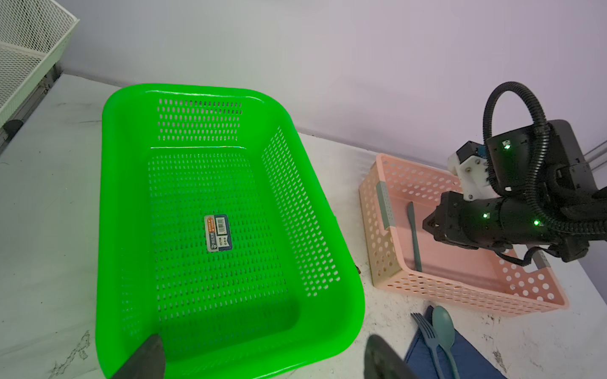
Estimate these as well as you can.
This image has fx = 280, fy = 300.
### which is deeper pixel (326,205) or pixel (119,34)
Probably pixel (119,34).

### From the camera, how far is the barcode sticker @ (218,232)?
Depth: 402 millimeters.

### Give the depth of pixel (175,145) relative to the camera.
That's 449 millimeters.

### Determine whether pixel (326,105) is positioned farther from the camera than pixel (285,249). (yes/no)
Yes.

### depth check: pixel (559,256) vs pixel (321,147), which is farther
Pixel (321,147), I'd say.

### What is the Euclidean distance between the barcode sticker @ (218,232) and pixel (326,205)?
Close to 158 millimeters.

